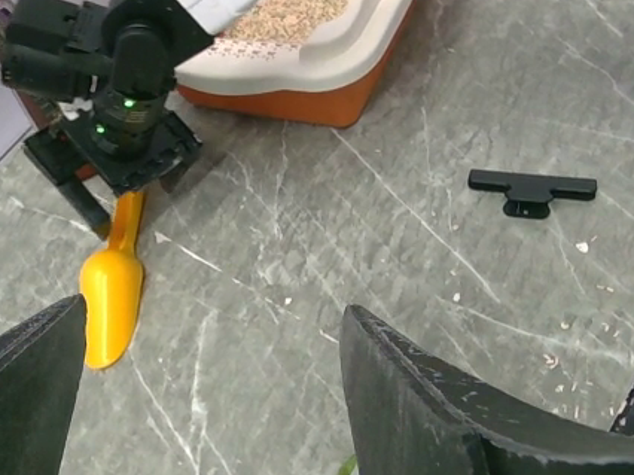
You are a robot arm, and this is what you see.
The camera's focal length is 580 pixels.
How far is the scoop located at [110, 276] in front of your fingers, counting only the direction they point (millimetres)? roughly 248 millimetres
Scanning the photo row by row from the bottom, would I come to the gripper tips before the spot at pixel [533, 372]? no
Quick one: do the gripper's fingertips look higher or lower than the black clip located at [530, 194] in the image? lower
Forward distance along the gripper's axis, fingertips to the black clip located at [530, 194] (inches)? roughly 10.3 inches
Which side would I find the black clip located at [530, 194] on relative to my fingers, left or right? right
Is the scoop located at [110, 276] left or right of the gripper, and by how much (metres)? 0.117 metres left
